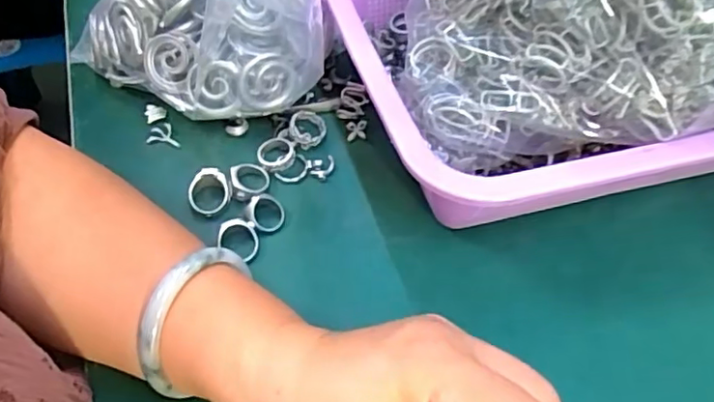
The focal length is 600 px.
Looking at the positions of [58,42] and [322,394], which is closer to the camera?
[322,394]

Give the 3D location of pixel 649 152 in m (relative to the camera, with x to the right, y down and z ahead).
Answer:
(0.129, -0.023, 0.287)

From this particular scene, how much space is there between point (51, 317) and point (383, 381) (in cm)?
15.4

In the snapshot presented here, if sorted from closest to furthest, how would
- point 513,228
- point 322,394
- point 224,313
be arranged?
point 322,394 → point 224,313 → point 513,228

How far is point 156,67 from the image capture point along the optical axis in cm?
36.5

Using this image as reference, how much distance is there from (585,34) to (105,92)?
306 millimetres

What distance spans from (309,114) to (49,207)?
176 millimetres

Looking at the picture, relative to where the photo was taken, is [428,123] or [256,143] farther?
[256,143]

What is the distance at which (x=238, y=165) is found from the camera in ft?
1.16

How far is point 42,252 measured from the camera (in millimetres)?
258

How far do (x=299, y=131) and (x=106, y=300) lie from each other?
0.550 ft

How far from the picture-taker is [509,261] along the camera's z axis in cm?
34.2

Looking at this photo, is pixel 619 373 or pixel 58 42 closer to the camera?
pixel 619 373

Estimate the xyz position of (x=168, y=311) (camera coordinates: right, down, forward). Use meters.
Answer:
(-0.079, 0.046, 0.246)

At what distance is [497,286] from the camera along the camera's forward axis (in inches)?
13.14

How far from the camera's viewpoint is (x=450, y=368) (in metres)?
0.21

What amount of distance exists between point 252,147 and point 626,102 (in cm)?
20.5

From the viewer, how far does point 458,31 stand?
1.034 ft

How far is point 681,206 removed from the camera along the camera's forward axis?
377 mm

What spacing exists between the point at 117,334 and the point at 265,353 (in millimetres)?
76

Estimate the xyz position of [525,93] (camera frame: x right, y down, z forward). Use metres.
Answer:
(0.080, -0.053, 0.301)

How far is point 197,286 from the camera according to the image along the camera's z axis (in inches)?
9.97

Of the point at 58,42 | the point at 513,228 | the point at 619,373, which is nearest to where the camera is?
the point at 619,373
